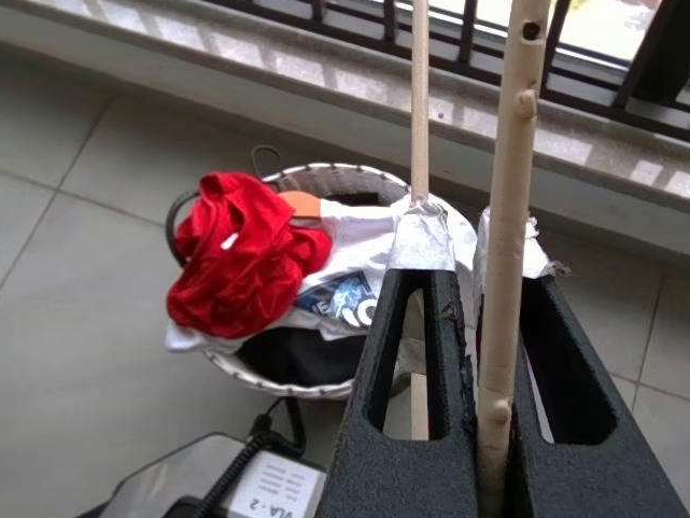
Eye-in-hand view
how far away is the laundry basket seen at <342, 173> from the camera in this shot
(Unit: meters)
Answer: 1.063
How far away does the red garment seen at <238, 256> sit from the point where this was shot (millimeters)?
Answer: 913
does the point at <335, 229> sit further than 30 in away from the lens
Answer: yes
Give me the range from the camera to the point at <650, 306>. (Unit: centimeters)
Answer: 125.0
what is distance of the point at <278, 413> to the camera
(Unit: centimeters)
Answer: 127.1
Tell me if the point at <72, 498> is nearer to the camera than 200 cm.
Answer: yes
